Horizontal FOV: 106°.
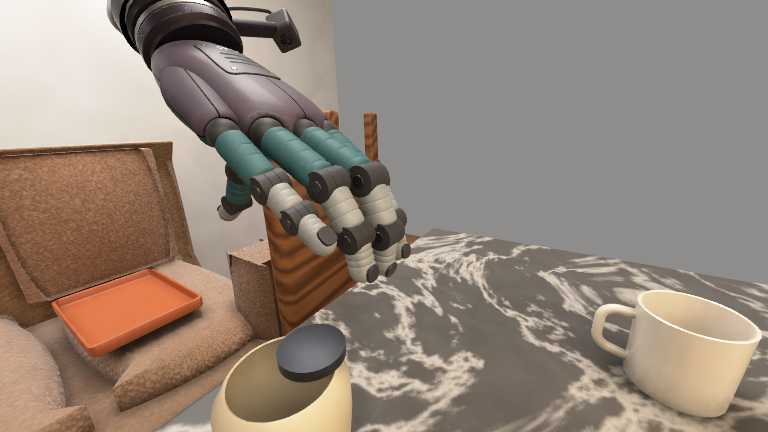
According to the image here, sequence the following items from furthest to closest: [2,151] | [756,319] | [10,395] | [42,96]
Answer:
[42,96] → [2,151] → [10,395] → [756,319]

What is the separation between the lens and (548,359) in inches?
14.67

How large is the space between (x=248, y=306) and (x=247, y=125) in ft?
2.81

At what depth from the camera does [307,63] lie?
90.00 inches

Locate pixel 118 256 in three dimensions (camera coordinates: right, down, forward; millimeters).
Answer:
(-1016, 155, 1109)

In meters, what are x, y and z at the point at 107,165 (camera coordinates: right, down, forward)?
(-1.007, -0.184, 1.055)

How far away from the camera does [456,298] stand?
1.670ft

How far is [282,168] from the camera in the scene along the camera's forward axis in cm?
14.2

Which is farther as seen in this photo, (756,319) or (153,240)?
(153,240)

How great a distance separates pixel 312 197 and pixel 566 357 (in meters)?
0.41

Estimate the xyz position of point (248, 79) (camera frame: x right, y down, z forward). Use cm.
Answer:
(-7.3, -7.4, 15.6)

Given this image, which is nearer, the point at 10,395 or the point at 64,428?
the point at 64,428

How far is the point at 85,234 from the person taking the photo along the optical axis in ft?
3.32

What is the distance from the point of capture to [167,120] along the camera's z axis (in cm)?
156.3

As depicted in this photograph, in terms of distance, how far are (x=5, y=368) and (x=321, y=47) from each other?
246.1 centimetres

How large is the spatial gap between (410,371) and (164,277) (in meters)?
1.03

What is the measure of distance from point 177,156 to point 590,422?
198.5 centimetres

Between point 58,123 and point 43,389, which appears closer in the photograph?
point 43,389

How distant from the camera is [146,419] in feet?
2.13

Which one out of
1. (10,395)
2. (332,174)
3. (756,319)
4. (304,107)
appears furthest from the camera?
(10,395)

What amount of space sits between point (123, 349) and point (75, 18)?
1433mm

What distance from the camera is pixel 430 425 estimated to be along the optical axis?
29.5 cm

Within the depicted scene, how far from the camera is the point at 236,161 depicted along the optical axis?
12.9 cm
